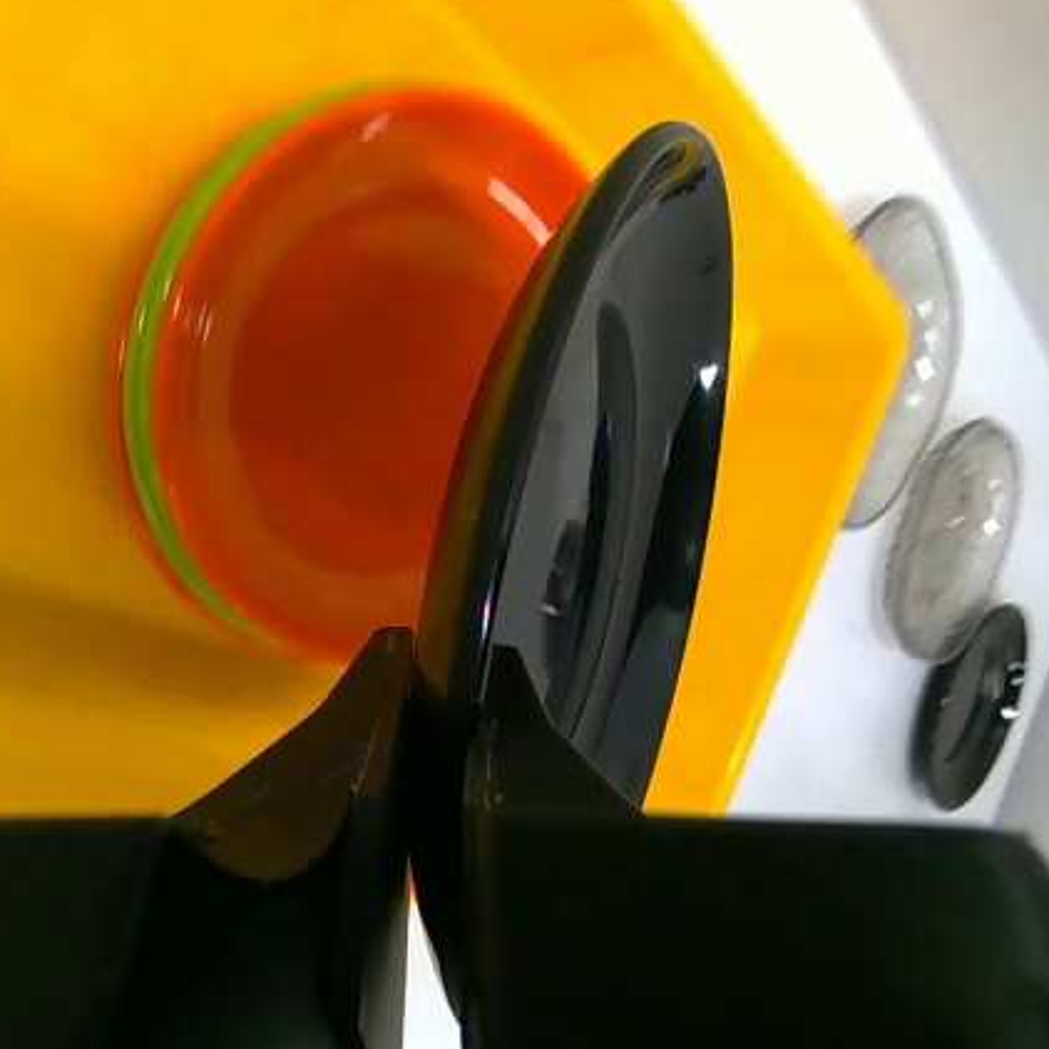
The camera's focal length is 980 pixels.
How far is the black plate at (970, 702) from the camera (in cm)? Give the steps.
True size ~ 14.1 cm
Opposite edges: (929, 791), (1014, 606)
Size in pixels = sqrt((1014 - 929)**2 + (791 - 606)**2) = 204 px
Depth = focal length * true size / size in pixels = 980 * 14.1 / 204 = 67.7 cm
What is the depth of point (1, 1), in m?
0.20
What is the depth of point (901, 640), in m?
0.58
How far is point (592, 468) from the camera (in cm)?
20.5
